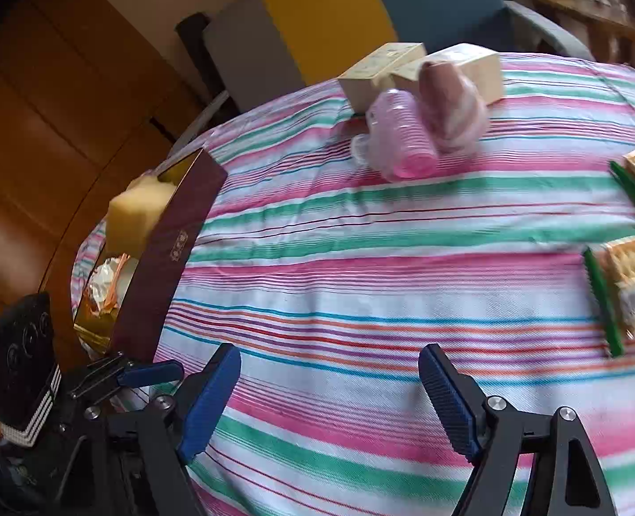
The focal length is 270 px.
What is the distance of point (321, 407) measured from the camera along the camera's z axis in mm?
128

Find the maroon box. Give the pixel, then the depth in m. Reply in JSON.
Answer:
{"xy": [169, 253], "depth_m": 0.259}

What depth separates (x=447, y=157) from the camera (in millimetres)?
181

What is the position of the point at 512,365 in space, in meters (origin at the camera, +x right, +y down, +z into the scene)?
(0.089, 0.048, 0.094)

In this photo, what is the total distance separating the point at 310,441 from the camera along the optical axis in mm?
120

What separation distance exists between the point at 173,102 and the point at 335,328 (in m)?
1.690

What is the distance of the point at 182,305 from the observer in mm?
240

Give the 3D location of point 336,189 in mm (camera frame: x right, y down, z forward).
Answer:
(15, -56, 221)

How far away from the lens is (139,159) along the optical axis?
44.41 inches

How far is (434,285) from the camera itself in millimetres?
137

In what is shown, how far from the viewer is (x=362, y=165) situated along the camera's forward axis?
0.220 meters

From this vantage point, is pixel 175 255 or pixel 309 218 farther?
pixel 175 255

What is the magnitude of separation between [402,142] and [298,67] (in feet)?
3.010

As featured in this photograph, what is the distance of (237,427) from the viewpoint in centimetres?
14.3

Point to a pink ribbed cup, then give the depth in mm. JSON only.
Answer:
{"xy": [401, 136], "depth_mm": 165}

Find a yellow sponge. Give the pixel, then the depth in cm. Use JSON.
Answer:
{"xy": [139, 218], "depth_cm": 22.8}

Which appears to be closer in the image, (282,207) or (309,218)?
(309,218)

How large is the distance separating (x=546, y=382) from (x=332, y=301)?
128 mm

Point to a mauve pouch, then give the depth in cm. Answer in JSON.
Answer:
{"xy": [450, 107], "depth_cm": 14.3}

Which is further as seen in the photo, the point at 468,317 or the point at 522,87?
the point at 522,87

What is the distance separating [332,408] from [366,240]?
0.105 meters
